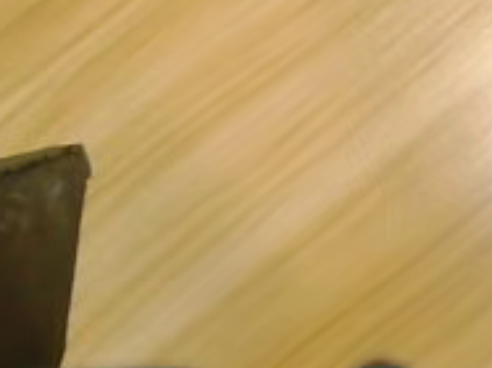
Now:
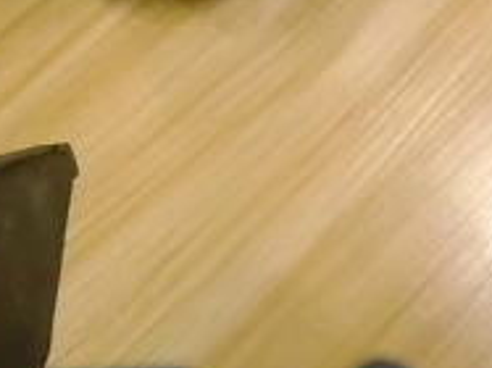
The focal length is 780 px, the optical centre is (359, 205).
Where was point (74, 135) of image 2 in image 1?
[226, 2]
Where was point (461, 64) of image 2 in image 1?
out of view
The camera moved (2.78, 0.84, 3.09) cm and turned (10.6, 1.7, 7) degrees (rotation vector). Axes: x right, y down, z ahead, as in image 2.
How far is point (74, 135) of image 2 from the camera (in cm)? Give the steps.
Same point in image 1: (226, 2)
Lens distortion: small
Without the rotation = (226, 2) rotated by (-10.6, -1.7, -7) degrees = (192, 168)
Shift in x = 192 - 74 = 118 px
Pixels from centre = 192 - 359 = -167 px
Depth = (focal length × move right - pixels from centre × move ahead) / shift = (780 × 2.78 - (-167) × 3.09) / 118 = (2168.4 - (-516.03)) / 118 = 2684.43 / 118 = 22.7 cm
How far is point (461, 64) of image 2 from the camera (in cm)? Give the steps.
Same point in image 1: out of view, so can't triangulate
Depth ≈ 24.7 cm
